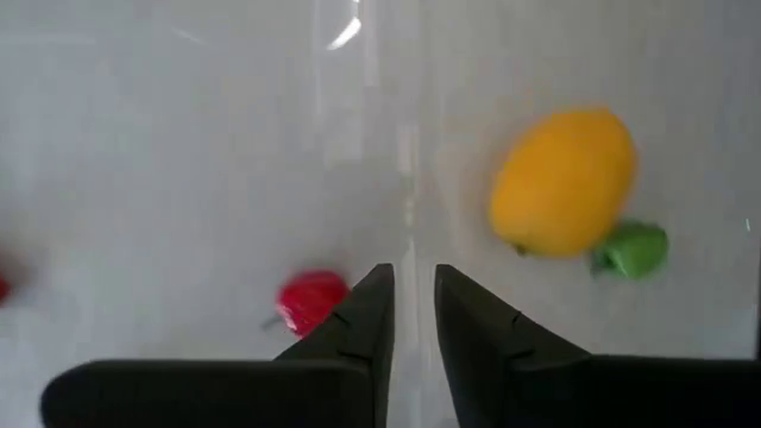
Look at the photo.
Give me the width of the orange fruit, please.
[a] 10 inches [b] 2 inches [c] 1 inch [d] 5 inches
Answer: [b]
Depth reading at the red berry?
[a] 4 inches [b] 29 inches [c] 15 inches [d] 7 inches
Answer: [d]
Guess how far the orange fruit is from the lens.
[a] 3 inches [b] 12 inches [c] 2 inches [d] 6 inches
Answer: [d]
